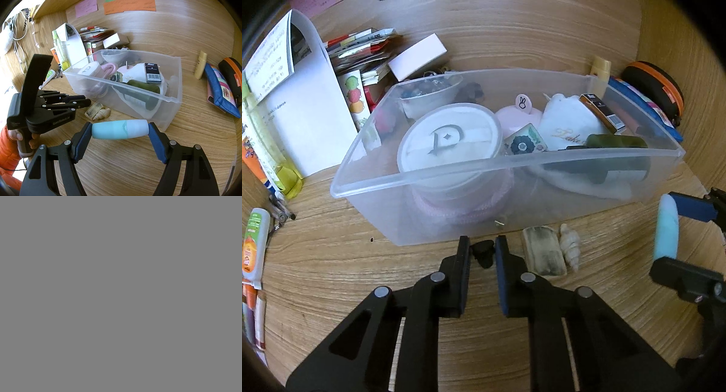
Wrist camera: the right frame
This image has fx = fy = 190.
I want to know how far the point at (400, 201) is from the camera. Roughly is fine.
8 cm

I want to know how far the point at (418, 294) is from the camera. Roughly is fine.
7 cm

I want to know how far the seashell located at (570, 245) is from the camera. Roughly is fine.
11 cm

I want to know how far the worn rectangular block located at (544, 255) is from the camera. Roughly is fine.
11 cm

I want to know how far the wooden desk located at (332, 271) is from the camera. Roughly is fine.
11 cm

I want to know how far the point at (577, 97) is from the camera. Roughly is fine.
14 cm

